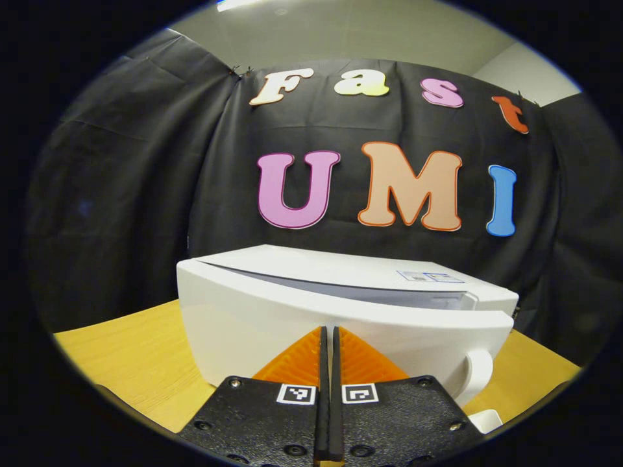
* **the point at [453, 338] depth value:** 4.1 inches.
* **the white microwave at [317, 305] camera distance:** 5.6 inches.
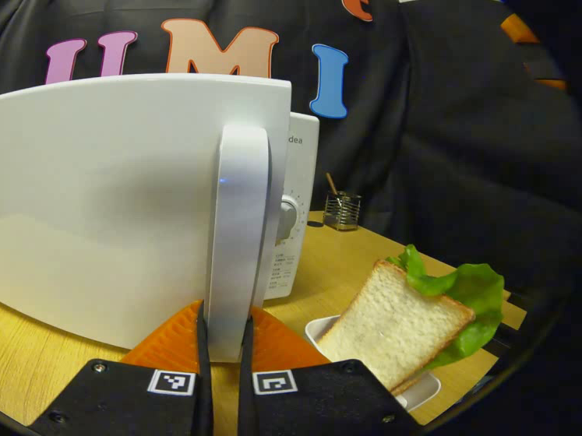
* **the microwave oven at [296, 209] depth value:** 9.4 inches.
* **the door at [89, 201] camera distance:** 3.4 inches.
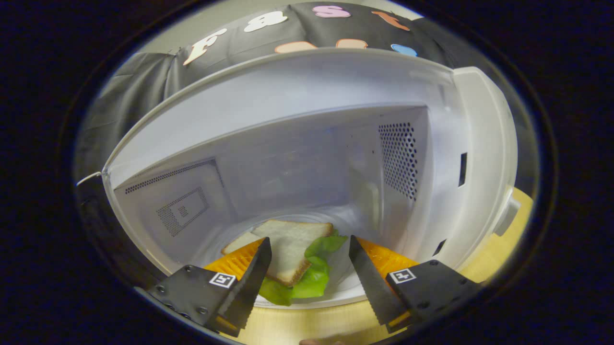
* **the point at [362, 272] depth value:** 3.2 inches.
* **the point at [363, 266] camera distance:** 3.3 inches.
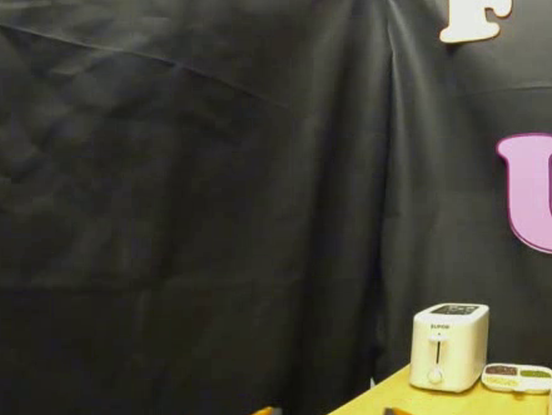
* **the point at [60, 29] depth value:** 17.5 inches.
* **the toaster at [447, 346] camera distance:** 23.4 inches.
